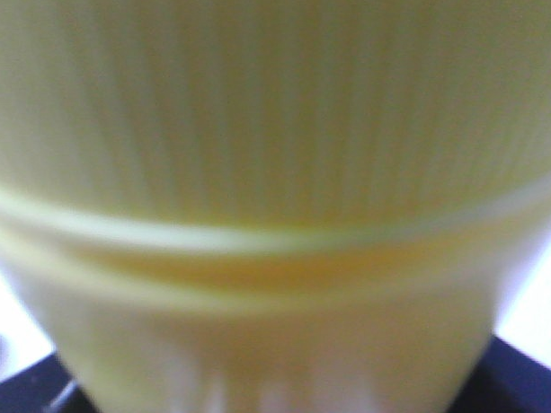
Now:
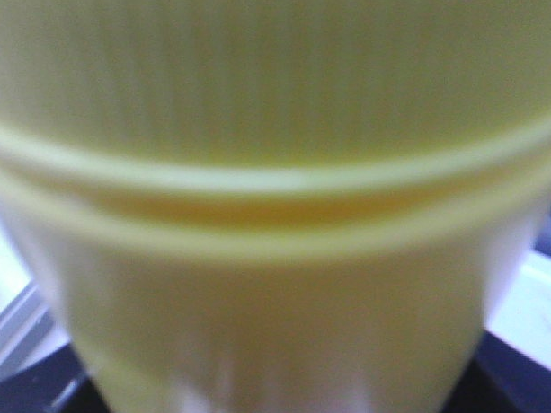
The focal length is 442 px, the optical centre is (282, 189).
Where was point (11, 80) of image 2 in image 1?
out of view
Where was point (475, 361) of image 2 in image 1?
on the gripper
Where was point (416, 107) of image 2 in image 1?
out of view
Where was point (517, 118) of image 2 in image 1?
out of view
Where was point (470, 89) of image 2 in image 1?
out of view
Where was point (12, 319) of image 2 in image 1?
out of view
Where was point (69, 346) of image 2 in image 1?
on the gripper
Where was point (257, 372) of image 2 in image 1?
on the gripper
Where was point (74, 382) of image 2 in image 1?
on the gripper
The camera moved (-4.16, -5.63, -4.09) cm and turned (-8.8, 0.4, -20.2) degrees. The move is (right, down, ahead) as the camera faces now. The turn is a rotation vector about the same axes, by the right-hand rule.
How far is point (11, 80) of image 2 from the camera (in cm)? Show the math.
Match in image 1: out of view, so can't triangulate
Estimated depth ~ 12.3 cm
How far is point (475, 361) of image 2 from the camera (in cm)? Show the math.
Match in image 1: it moves with the camera, so can't triangulate
Estimated depth ~ 5.3 cm
